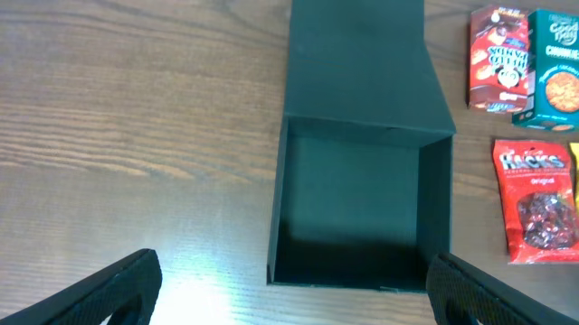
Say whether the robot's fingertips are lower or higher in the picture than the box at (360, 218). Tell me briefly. In the picture, the robot's fingertips appear lower than the box at (360, 218).
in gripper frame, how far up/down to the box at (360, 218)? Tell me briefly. It's 16.9cm down in the gripper's frame.
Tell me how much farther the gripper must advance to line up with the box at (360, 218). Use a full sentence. Ignoring sideways offset, the box at (360, 218) is ahead of the fingertips along the tool axis by 25.2cm.
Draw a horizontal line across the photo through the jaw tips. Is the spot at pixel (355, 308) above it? No.
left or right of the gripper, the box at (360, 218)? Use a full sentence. To reach the box at (360, 218), the hand has to go right.
